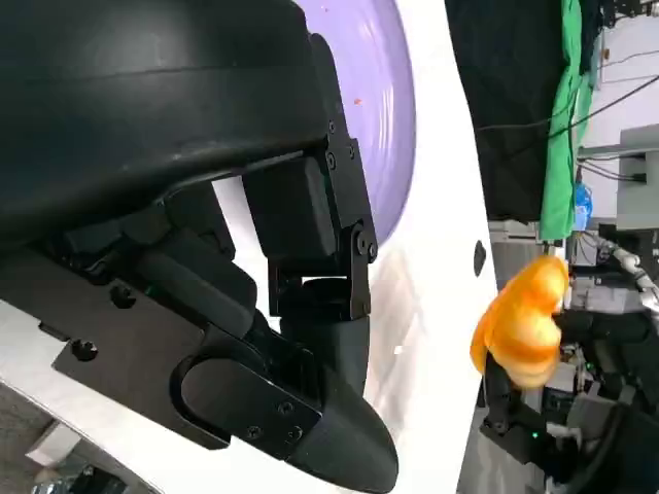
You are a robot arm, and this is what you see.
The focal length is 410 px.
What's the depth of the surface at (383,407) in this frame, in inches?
That's 15.0 inches.
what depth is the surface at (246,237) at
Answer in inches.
Looks like 8.5 inches.
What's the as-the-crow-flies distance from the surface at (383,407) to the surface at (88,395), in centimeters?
~28.4 centimeters
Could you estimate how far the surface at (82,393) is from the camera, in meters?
That's 0.152 meters.
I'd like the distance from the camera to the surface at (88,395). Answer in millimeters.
Maybe 153 millimeters.
